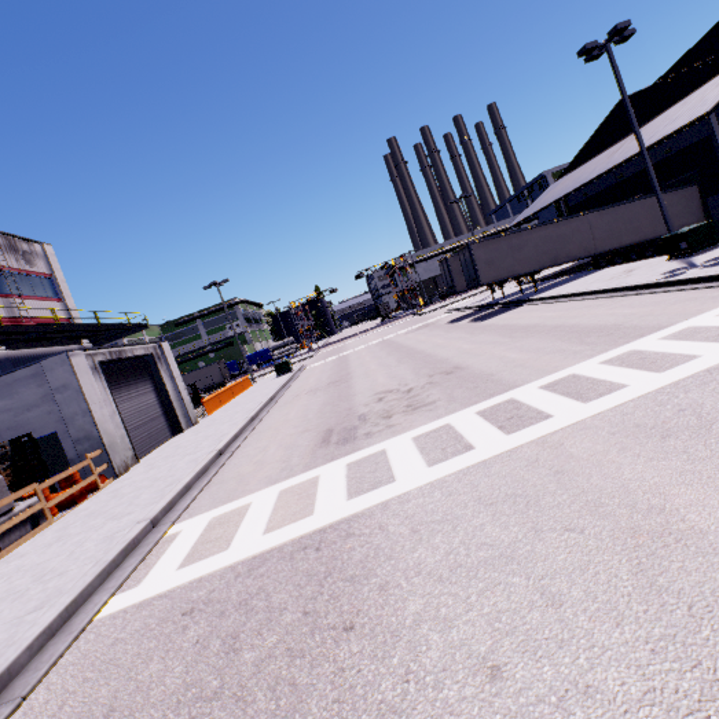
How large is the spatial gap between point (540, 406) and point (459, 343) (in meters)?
11.8

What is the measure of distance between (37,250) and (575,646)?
37.4 metres

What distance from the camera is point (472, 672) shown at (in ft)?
10.8

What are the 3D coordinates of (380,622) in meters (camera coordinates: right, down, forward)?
(0.21, 2.37, 4.19)

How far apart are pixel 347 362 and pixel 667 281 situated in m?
20.7

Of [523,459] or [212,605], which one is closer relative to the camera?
[212,605]

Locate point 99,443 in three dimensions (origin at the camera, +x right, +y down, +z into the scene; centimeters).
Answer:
(-921, 292, 1652)

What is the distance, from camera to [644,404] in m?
6.29

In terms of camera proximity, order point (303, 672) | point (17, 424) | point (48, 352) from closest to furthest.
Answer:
point (303, 672)
point (17, 424)
point (48, 352)

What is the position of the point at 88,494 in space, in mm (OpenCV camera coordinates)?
(-9035, 4455, 15700)

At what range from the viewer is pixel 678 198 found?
85.5 ft

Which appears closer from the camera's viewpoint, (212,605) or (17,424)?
(212,605)

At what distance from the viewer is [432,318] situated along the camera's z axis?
142 feet

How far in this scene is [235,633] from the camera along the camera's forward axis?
4946 mm

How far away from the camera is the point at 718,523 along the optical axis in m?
3.63

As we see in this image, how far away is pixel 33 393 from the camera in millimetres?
16505

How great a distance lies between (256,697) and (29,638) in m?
4.09

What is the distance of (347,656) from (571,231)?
2777cm

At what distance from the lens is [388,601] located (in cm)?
442

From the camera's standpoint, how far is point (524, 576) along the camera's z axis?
13.0 feet

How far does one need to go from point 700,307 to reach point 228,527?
11.5 m

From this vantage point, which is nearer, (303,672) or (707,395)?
(303,672)

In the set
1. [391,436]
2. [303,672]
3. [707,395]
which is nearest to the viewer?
[303,672]
